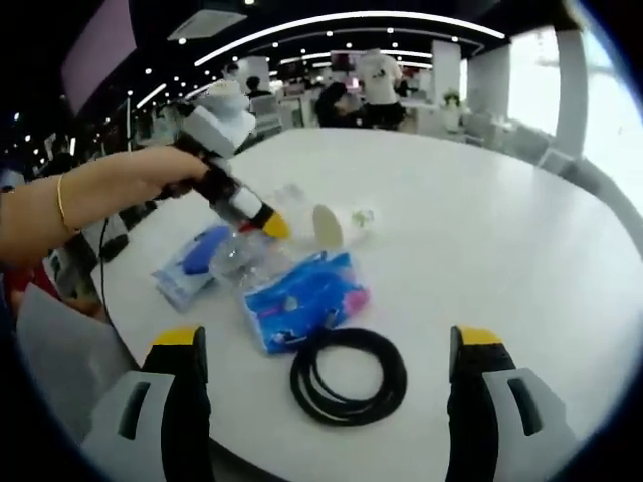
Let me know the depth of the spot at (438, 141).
The depth is 81 cm.
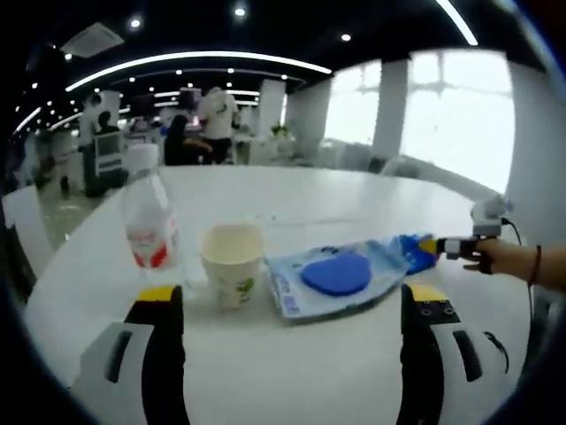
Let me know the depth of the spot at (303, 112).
The depth is 505 cm.
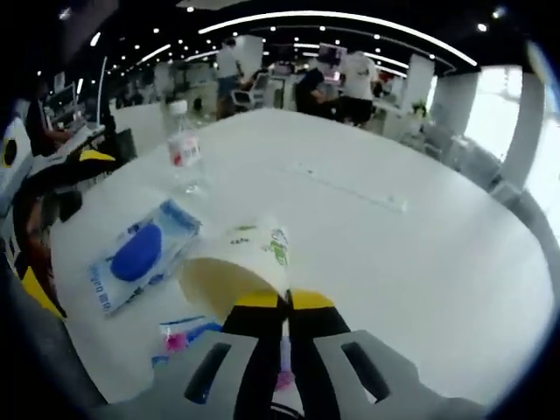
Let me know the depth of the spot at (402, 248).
The depth is 26 cm.
